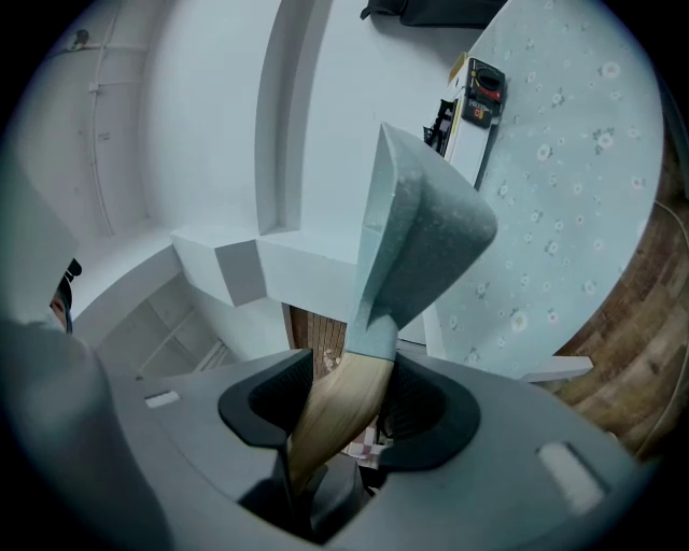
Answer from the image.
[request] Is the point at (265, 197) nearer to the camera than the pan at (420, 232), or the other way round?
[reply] The pan at (420, 232).
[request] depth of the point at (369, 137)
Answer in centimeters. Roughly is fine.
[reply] 52cm.
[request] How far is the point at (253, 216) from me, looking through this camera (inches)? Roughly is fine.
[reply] 28in.
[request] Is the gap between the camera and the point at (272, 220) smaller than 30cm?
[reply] No.
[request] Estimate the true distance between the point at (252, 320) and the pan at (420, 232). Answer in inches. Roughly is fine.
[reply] 63in.
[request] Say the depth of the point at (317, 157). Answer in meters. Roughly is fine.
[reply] 0.61m.
